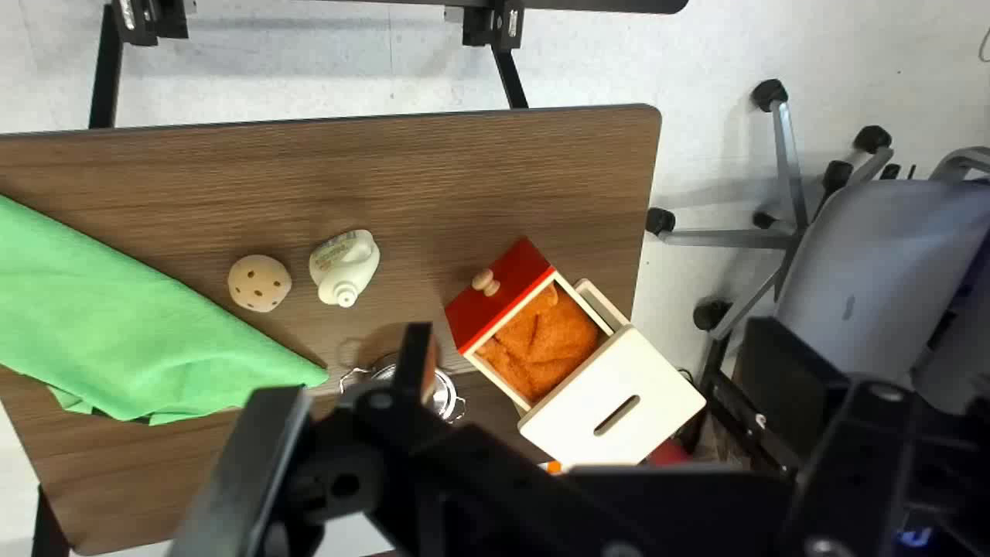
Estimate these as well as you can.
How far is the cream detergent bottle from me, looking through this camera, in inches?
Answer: about 18.8 inches
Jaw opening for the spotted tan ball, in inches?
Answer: about 2.1 inches
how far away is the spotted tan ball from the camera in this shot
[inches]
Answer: about 19.2 inches
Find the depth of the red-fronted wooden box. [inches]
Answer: about 20.5 inches
